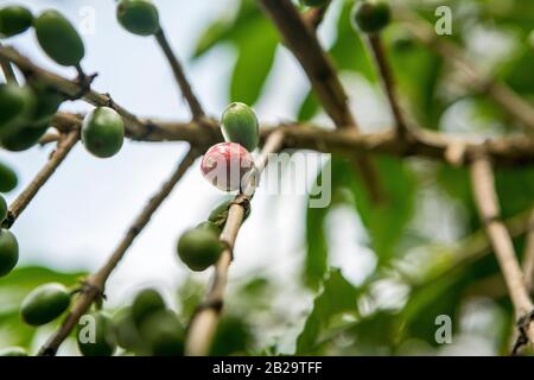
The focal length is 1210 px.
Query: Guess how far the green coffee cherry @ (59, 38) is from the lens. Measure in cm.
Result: The depth is 31.3 centimetres.
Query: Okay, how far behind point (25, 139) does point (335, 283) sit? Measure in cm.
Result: It's 16.0 centimetres farther away.
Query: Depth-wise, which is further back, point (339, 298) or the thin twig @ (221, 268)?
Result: Looks like point (339, 298).
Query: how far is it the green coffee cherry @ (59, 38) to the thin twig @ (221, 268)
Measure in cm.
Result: I get 7.9 centimetres.
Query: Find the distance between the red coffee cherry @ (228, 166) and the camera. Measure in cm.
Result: I'd say 32.0 centimetres.
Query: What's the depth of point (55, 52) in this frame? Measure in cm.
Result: Somewhere near 31.5 centimetres.
